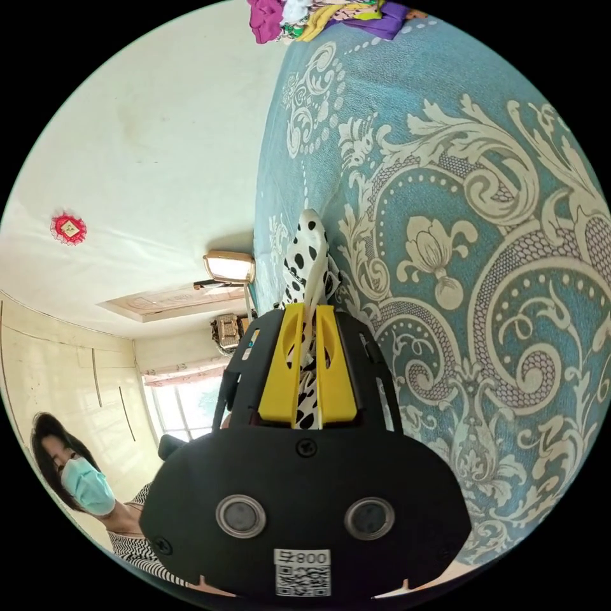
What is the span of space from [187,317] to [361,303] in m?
3.662

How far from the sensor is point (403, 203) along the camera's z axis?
12.6cm

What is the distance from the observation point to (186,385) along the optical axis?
12.984 ft

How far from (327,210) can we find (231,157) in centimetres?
81.3

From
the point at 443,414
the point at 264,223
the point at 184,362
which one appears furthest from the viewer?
the point at 184,362

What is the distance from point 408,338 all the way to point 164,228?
4.775 feet

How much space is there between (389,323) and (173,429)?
245.62 inches

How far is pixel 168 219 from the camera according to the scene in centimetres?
86.1

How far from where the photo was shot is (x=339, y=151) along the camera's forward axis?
18.5 centimetres

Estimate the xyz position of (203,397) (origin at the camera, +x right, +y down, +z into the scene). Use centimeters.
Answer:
(-284.4, 236.8, 404.3)

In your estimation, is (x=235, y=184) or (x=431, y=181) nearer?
(x=431, y=181)

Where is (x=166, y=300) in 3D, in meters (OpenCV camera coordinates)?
(-2.218, -0.163, 2.287)

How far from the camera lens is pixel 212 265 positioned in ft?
4.729

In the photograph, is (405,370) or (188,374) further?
(188,374)

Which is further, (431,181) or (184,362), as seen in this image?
(184,362)

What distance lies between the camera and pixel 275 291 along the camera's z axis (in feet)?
2.693

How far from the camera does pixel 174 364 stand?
3625 mm

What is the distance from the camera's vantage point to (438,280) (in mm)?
115

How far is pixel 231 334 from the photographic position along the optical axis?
336.9cm

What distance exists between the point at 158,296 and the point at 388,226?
2943mm

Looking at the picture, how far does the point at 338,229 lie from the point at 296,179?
0.242m

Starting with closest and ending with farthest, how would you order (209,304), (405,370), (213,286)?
(405,370) → (213,286) → (209,304)

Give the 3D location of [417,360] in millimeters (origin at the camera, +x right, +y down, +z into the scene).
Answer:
(103, 47, 146)
